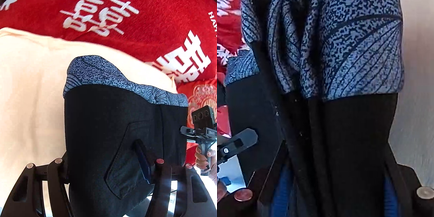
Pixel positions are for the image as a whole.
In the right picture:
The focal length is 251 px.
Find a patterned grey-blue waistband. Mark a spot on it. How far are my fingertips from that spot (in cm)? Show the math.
Where the fingertips would meet: pixel (335, 152), depth ≈ 12.9 cm
Patterned grey-blue waistband: pixel (351, 34), depth ≈ 8.8 cm
Ahead = object depth - fingertip depth = 8.8 - 12.9 = -4.1 cm
Right of the fingertips ≈ 0.5 cm
Down from the fingertips ≈ -5.4 cm
Distance = √(ahead² + right² + down²) = √((-4.1)² + 0.5² + (-5.4)²) = 6.8 cm
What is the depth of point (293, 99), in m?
0.094
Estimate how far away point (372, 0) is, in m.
0.090
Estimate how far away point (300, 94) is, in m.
0.094
